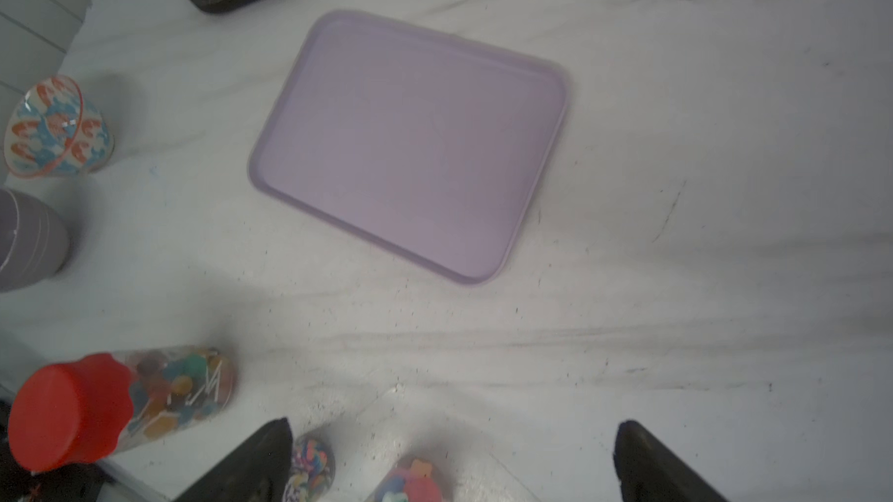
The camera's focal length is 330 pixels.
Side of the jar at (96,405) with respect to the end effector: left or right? Left
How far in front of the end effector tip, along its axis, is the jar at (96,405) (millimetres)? 96 millimetres
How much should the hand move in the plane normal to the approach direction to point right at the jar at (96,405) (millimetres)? Left by 249 millimetres / down by 105 millimetres
